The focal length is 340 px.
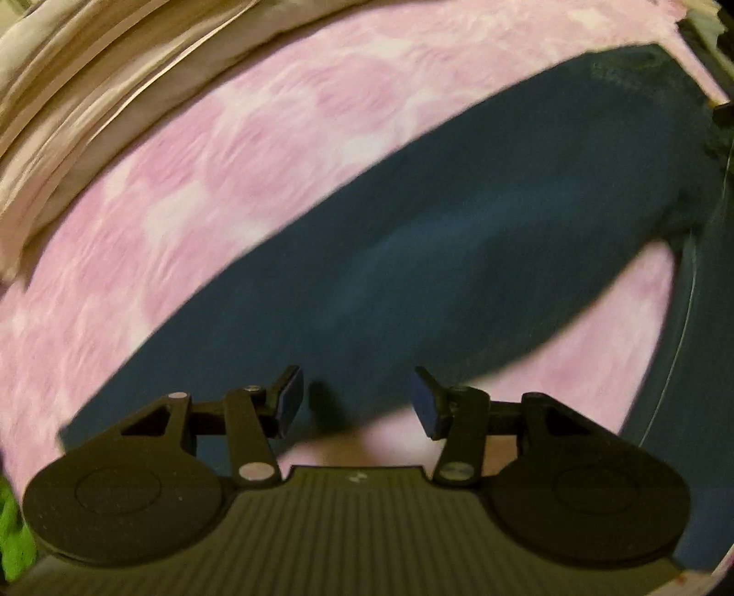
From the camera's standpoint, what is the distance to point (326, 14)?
33.7 centimetres

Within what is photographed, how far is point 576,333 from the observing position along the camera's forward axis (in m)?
0.193

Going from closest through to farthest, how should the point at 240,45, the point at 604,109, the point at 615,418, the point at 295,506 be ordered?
the point at 295,506, the point at 615,418, the point at 604,109, the point at 240,45

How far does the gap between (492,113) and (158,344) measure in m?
0.346

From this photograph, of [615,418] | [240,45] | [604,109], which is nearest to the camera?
[615,418]

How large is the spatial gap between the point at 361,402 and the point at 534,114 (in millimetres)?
279

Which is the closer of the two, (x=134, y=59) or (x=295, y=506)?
(x=295, y=506)

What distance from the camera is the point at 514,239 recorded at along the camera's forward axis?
0.206 m

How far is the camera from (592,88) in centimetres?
24.7

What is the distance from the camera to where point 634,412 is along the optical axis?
168 millimetres

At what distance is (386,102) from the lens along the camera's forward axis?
0.915 feet

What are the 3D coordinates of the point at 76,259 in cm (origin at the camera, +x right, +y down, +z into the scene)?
(-34.6, -4.5, 30.6)

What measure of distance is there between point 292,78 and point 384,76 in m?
0.102

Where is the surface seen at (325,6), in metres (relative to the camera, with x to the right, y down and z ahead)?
(-0.047, -0.371, 0.317)

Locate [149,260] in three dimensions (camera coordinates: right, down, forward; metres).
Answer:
(-0.199, -0.035, 0.277)

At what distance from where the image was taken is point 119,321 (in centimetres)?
26.6

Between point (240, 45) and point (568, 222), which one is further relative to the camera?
point (240, 45)

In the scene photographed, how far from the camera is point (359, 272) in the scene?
0.230m

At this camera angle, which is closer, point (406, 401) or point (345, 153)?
point (406, 401)

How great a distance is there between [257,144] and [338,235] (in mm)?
138

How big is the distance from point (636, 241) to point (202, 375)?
34.5 centimetres

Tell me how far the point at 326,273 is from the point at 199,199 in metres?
0.154

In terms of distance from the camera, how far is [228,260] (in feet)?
0.849
